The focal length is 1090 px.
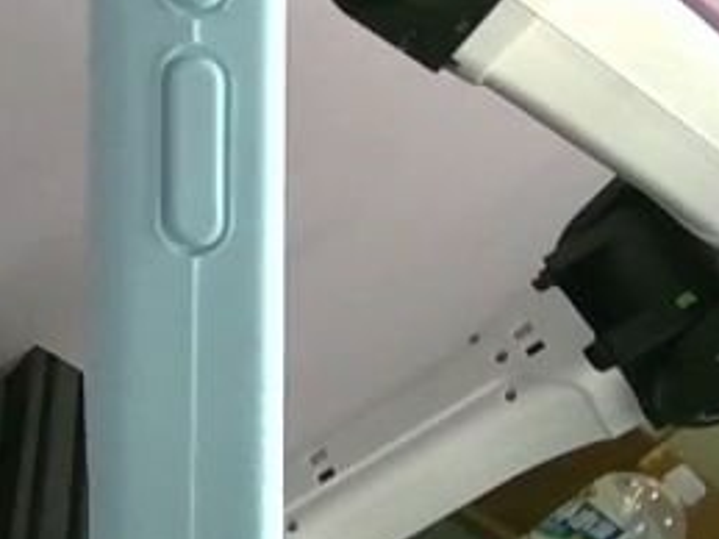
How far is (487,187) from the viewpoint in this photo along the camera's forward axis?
78.7cm

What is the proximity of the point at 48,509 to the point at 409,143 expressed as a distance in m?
0.339

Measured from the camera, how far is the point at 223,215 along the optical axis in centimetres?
6.9

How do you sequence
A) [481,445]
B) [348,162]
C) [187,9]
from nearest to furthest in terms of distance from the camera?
1. [187,9]
2. [481,445]
3. [348,162]

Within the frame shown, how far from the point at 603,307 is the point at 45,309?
44.6cm

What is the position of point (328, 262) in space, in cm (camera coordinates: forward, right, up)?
(79.5, -2.4, 0.5)

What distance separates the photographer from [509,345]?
18.89 inches

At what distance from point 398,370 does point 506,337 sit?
0.381 metres

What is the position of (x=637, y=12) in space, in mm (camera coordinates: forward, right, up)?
(339, 80, 76)

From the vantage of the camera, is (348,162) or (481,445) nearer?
(481,445)

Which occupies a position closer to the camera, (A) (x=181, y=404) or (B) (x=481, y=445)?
(A) (x=181, y=404)

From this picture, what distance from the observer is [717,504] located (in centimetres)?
332.6

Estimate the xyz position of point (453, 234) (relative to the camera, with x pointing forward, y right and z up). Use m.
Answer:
(0.802, 0.064, 0.025)

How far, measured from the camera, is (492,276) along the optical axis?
2.718 feet

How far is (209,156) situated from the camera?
0.068 m

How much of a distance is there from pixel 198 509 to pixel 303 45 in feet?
2.145

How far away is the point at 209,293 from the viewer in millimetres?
69

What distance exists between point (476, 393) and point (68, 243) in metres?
0.382

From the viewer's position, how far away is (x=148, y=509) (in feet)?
0.224

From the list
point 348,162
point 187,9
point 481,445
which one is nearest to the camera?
point 187,9

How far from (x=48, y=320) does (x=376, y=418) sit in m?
0.376

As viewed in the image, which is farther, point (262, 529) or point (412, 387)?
point (412, 387)

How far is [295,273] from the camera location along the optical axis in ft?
2.605
